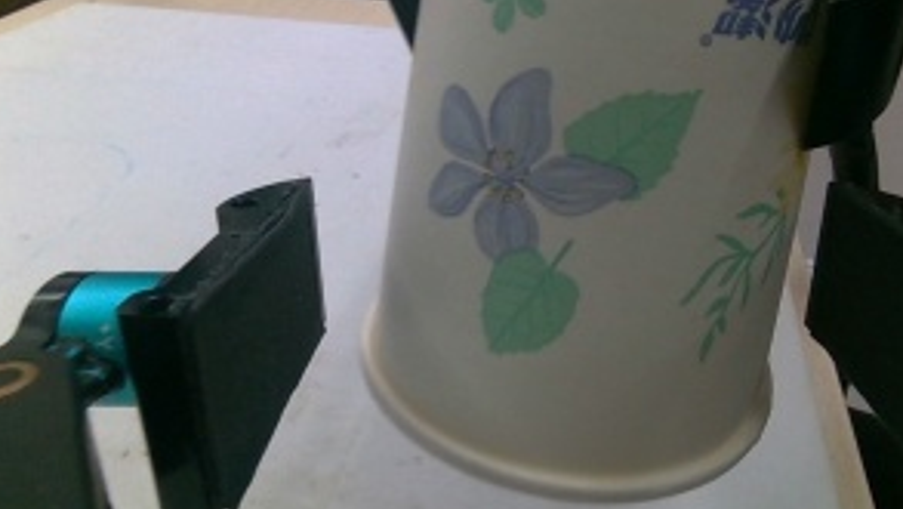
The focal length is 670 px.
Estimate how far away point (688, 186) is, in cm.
8.8
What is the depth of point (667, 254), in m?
0.091
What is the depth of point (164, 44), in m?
0.452
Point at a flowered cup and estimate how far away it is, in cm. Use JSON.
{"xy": [602, 158], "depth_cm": 8.3}
